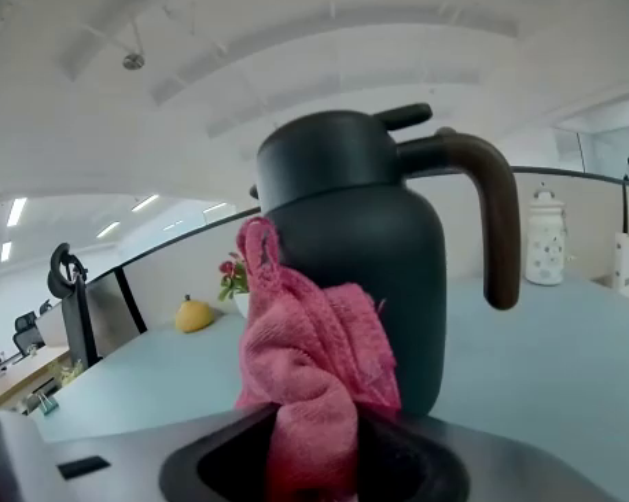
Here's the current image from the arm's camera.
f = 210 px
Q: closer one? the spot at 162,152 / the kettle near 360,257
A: the kettle near 360,257
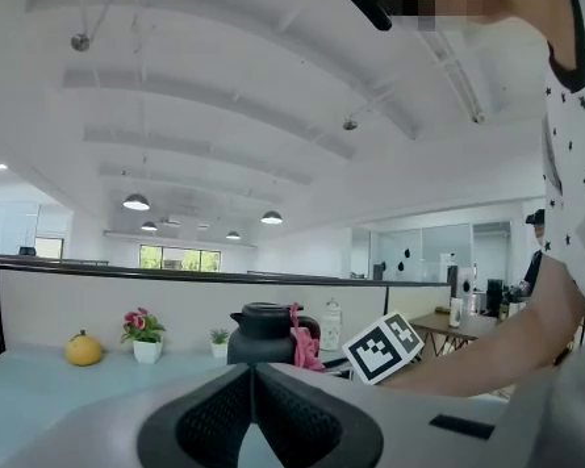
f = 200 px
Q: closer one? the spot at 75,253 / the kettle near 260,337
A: the kettle near 260,337
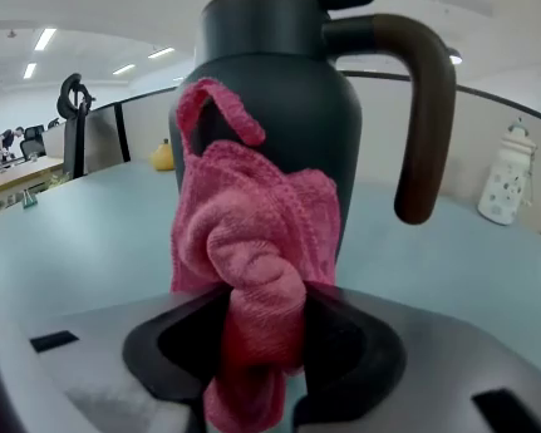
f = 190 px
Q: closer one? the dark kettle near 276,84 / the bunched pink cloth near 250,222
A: the dark kettle
